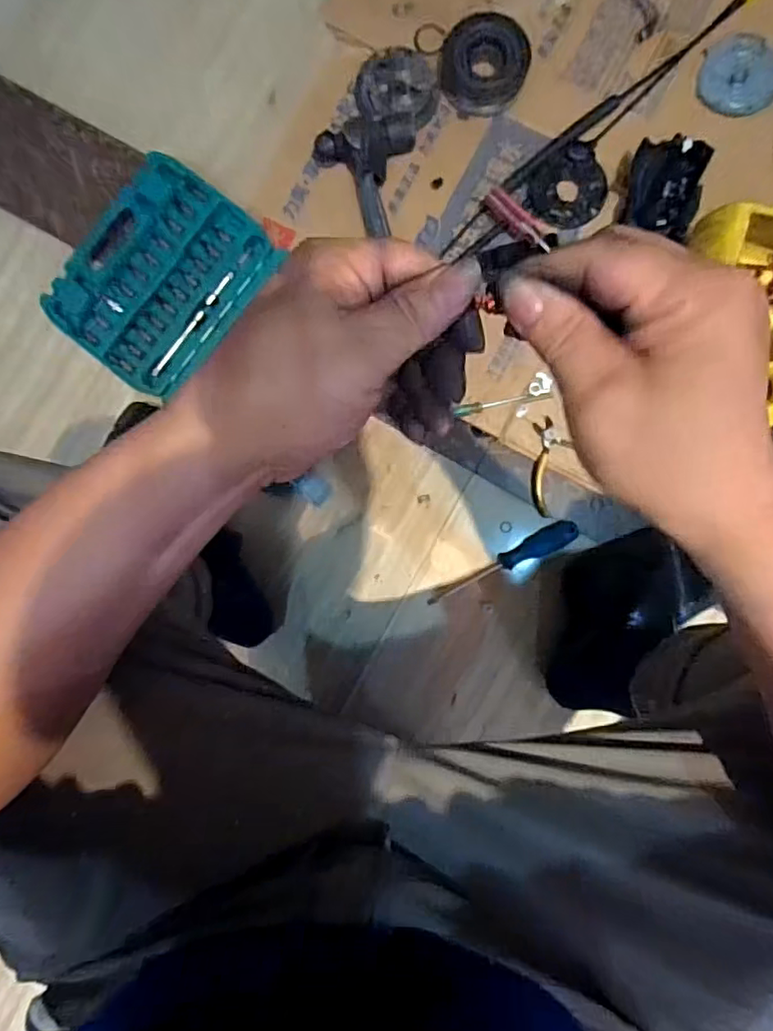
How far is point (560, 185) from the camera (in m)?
0.72
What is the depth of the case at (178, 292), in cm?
75.1
